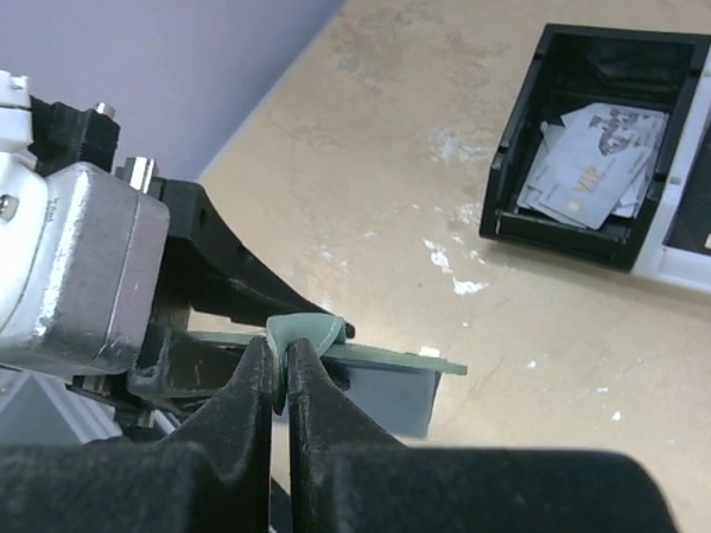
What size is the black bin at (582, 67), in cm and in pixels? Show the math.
Physical size ≈ 18.3 cm
Edge pixels: (553, 249), (625, 29)
Size in pixels = sqrt((625 - 553)^2 + (249 - 29)^2) = 231 px
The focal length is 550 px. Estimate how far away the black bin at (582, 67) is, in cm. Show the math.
Distance = focal length * physical size / size in pixels = 550 * 18.3 / 231 = 43.6 cm
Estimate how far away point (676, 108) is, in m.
0.401
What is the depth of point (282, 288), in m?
0.230
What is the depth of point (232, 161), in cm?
64.2
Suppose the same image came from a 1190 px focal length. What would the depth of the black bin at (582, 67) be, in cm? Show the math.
Distance = focal length * physical size / size in pixels = 1190 * 18.3 / 231 = 94.3 cm
